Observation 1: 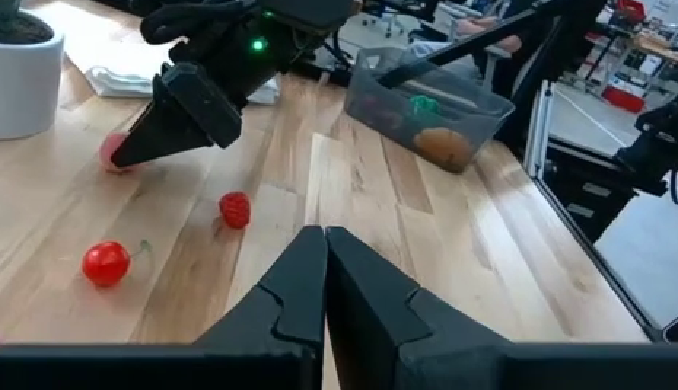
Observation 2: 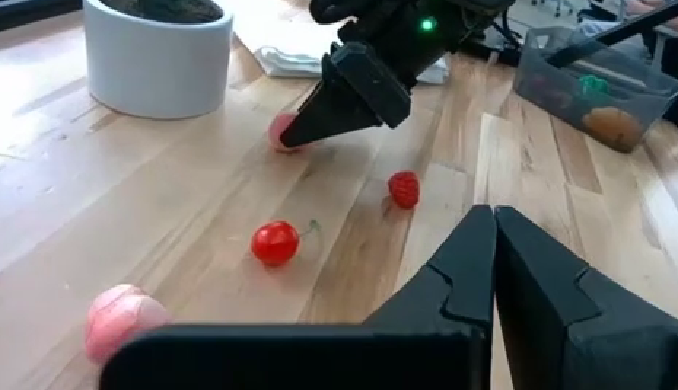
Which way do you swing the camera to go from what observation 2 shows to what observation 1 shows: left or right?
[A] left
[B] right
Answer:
B
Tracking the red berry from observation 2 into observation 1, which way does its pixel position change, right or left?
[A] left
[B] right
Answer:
A
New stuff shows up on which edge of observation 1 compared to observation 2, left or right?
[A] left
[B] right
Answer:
B
